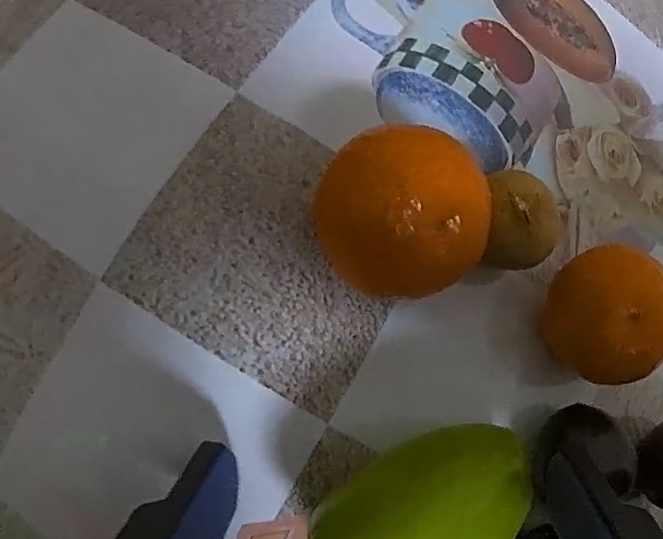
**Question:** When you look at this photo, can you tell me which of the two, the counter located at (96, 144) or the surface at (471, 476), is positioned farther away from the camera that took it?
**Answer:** the counter located at (96, 144)

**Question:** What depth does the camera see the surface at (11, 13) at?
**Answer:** 0.133 meters

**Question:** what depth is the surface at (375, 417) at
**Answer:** 0.130 meters

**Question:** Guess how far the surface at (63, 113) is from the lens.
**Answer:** 0.131 meters

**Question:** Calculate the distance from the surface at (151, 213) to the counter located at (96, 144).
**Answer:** 0.025 meters

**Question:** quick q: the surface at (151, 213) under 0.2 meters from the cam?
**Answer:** yes

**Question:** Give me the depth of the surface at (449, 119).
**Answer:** 0.149 meters

